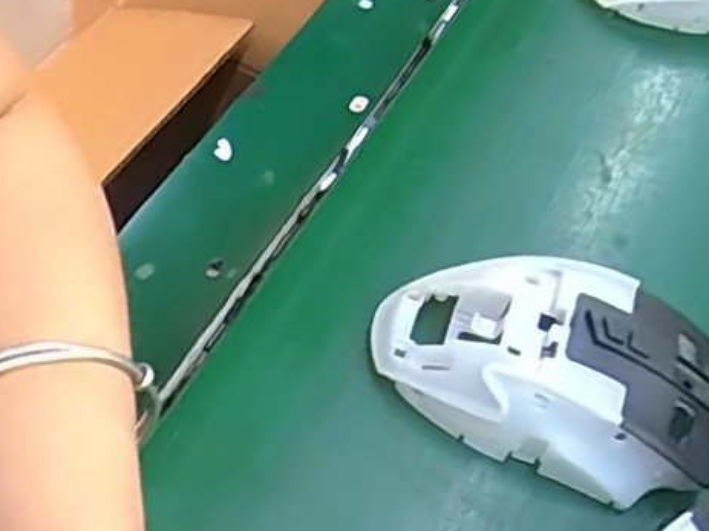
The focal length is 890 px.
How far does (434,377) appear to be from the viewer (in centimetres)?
28.8

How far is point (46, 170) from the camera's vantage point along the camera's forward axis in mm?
264

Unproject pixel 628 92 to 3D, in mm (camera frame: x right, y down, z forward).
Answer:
(116, -74, 398)

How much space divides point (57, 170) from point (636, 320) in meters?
0.189

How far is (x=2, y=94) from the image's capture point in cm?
27.2

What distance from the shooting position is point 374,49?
1.322 feet

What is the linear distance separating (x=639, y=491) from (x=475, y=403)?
5.7 centimetres

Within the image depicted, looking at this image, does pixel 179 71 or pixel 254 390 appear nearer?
pixel 254 390

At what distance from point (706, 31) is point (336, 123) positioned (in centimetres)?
18.8

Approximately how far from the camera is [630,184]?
375 mm

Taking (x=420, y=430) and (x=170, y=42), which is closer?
(x=420, y=430)

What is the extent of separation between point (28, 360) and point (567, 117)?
0.260 meters

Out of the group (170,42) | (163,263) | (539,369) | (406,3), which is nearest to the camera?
(539,369)

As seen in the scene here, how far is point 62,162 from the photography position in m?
0.269

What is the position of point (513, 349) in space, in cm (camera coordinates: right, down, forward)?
(4.9, 2.6, 28.3)

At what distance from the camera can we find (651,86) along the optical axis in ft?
1.319

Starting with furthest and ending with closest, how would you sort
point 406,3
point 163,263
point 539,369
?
point 406,3
point 163,263
point 539,369

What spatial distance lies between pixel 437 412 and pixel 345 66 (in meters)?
0.171

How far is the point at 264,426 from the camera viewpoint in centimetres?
29.4

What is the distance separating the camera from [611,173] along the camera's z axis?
375mm

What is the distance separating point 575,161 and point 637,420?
0.131 m

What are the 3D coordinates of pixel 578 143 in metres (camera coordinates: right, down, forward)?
(0.091, -0.050, 0.381)

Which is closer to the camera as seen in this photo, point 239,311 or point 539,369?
point 539,369
